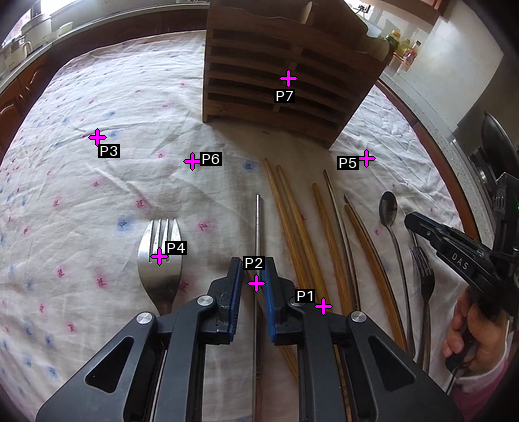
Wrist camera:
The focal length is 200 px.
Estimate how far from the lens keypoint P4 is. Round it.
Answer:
11 centimetres.
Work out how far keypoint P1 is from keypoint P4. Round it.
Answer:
Estimated: 11 centimetres.
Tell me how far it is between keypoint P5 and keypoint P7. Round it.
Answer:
Close to 14 centimetres.
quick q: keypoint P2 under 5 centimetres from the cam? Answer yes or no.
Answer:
no
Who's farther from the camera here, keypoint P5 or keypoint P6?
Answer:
Keypoint P5 is further.
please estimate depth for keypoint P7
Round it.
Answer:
It's about 14 centimetres away.
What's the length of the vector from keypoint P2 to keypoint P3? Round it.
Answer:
20 centimetres
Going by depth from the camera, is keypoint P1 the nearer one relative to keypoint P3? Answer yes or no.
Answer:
yes
